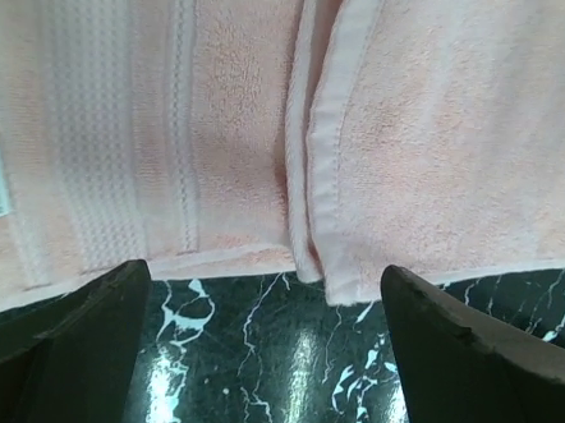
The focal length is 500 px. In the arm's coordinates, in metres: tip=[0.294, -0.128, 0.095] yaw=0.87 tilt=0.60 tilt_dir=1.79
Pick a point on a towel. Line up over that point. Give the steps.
Towel: at (490, 129)
Where the gripper would land: (207, 206)
Offset right in the image ≈ 0.136 m
Offset up in the image ≈ 0.023 m
Image right, in the arm's axes = (cos(yaw), sin(yaw)) = (cos(0.87), sin(0.87)) = (0.645, 0.764)
Image up, in the arm's axes = (-sin(yaw), cos(yaw)) = (-0.764, 0.645)
Move = offset right * image right + offset up * image up = 0.136 * (0.645, 0.764) + 0.023 * (-0.764, 0.645) = (0.070, 0.119) m
Target = tip + move = (0.294, -0.128) + (0.070, 0.119) = (0.364, -0.009) m
Distance to move = sqrt(0.070^2 + 0.119^2) = 0.138 m
Lined up to begin with (within 0.02 m)? 0.138 >= 0.02, so no
